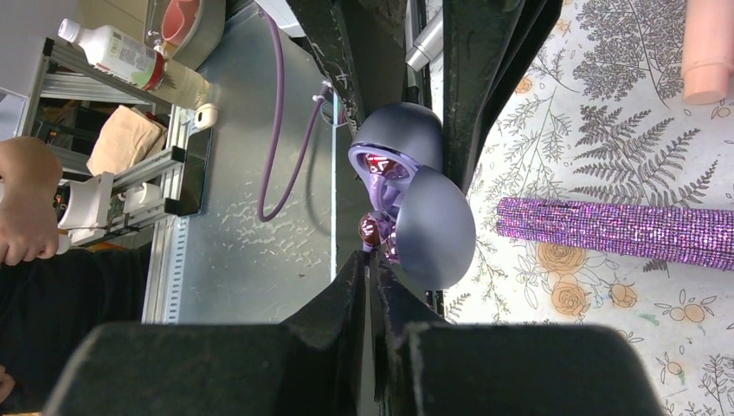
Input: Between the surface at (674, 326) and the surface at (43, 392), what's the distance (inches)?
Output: 43.5 inches
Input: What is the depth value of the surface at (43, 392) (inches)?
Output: 31.3 inches
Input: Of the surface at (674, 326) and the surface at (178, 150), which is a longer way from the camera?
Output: the surface at (178, 150)
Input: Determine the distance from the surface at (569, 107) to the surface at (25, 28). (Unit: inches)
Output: 95.1 inches
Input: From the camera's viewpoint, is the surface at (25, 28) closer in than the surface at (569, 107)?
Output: no
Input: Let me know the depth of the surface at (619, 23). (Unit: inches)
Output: 13.5 inches
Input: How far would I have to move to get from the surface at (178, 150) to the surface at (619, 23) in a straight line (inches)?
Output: 28.3 inches
